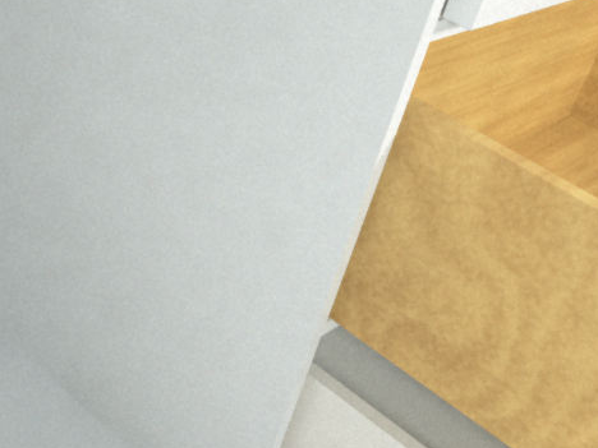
how much further is point <451, 412> than point <133, 216> from the cam
Measure in centimeters. Roughly is fine. Answer: 14 cm
I'm wondering how far point <289, 411> is from point <170, 79>. Measure in centimeters. Roughly is fine. Answer: 16 cm
What's the camera's distance to point <134, 88> (centimeters)? Roughly is fine. Answer: 43 cm
Give the depth of point <289, 411> relative to the camera. Measure in centimeters. Roughly is fine. Answer: 43 cm
What's the depth of point <219, 319> in this frame (centimeters)? Roughly is fine. Answer: 44 cm
